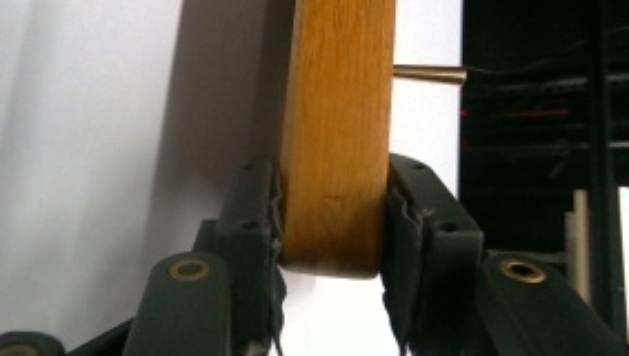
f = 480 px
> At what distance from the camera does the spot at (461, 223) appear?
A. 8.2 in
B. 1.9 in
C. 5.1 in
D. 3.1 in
D
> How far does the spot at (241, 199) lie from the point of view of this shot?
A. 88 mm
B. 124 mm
A
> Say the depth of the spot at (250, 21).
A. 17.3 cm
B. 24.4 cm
A
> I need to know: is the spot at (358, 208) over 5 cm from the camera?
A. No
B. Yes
B
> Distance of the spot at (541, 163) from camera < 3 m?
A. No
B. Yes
B
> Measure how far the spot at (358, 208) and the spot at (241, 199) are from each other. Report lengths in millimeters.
24 mm
